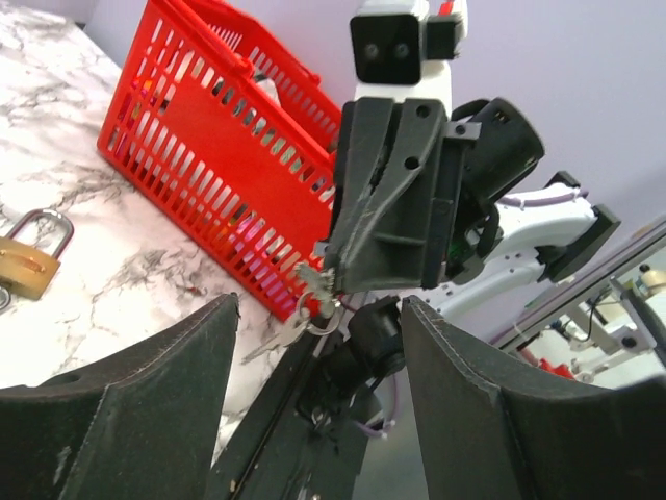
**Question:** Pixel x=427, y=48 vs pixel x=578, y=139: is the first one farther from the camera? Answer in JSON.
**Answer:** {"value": false}

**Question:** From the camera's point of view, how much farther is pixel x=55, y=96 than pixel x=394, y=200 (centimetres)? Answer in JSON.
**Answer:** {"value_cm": 39.1}

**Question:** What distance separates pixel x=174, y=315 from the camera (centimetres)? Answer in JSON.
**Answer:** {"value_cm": 46.8}

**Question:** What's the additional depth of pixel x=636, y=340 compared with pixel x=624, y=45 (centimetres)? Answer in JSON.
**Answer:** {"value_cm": 16.9}

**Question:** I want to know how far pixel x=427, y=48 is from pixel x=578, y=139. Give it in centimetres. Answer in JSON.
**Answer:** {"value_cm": 58.3}

